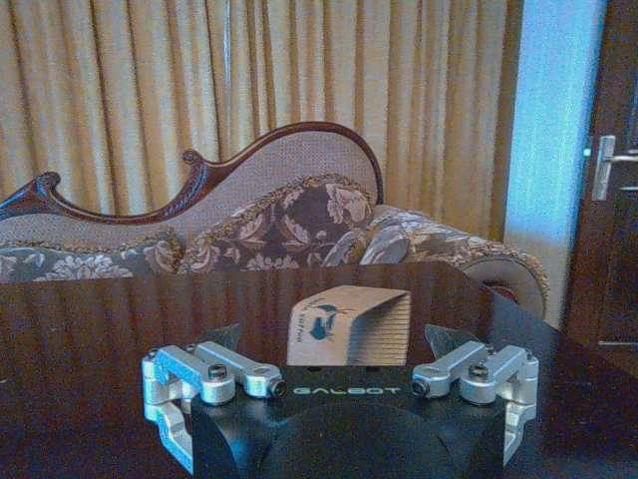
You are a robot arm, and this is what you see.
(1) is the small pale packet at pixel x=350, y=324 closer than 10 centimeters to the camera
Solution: no
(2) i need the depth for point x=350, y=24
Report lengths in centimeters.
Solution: About 207.8 centimeters from the camera.
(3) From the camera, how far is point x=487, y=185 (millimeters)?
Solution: I'd estimate 2386 millimeters.
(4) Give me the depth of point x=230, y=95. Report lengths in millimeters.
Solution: It's roughly 2023 millimeters from the lens.
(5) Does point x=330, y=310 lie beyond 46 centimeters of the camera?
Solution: no
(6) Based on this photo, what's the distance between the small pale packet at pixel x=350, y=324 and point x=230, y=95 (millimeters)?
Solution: That's roughly 2029 millimeters.
